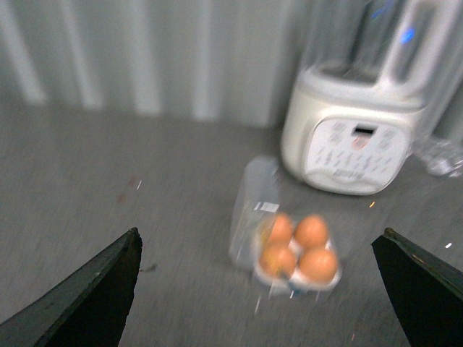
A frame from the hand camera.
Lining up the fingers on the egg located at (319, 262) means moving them 3.4 in right and 6.4 in down.
